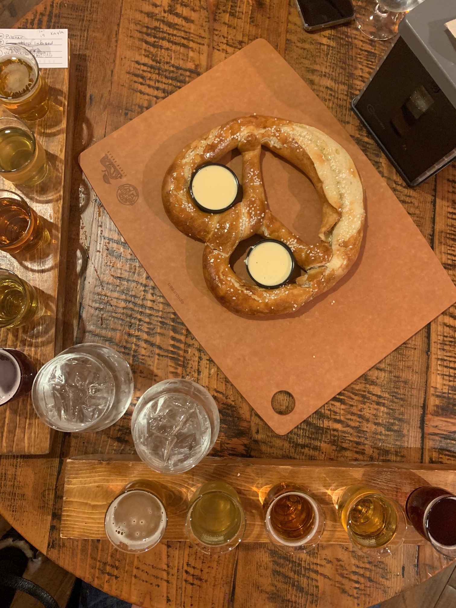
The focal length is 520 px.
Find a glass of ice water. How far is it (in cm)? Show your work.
Position in the image: (83, 388)
Opposite edges: (34, 406), (130, 371)
Apparent span = sqrt((130 - 34)**2 + (406 - 371)**2) = 102 px
Physical span ~ 10.8 cm
Distance = focal length * physical span / apparent span = 520 * 10.8 / 102 = 55.1 cm
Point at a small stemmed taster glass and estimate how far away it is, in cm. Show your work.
Position in the image: (137, 517)
Opposite edges: (124, 550), (150, 481)
Apparent span = sqrt((150 - 124)**2 + (550 - 481)**2) = 74 px
Physical span ~ 7.6 cm
Distance = focal length * physical span / apparent span = 520 * 7.6 / 74 = 53.4 cm
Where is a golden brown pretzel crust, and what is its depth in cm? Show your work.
Position in the image: (258, 212)
Opposite edges: (194, 141), (340, 276)
Apparent span = sqrt((340 - 194)**2 + (276 - 141)**2) = 199 px
Physical span ~ 22.4 cm
Distance = focal length * physical span / apparent span = 520 * 22.4 / 199 = 58.5 cm
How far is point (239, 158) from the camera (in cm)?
63.2
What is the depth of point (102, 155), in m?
0.624
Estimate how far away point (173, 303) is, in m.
0.605
